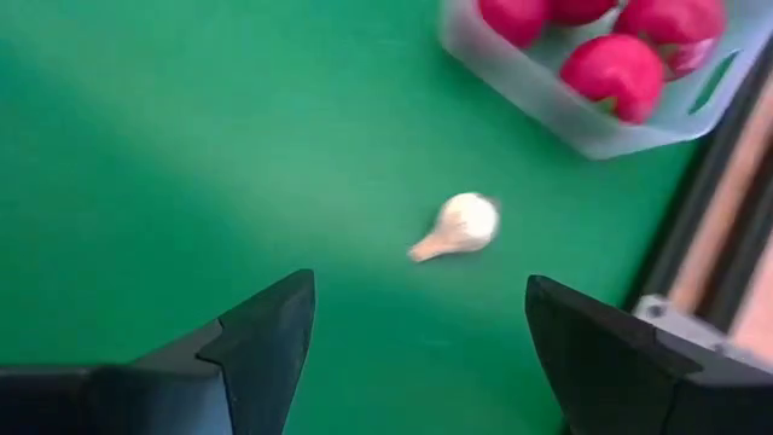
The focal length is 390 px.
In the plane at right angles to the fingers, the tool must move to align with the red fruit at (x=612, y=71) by fourteen centimetres to the right and six centimetres up.
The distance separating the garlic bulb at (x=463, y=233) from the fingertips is sixteen centimetres.
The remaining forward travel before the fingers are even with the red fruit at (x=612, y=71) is eighteen centimetres.
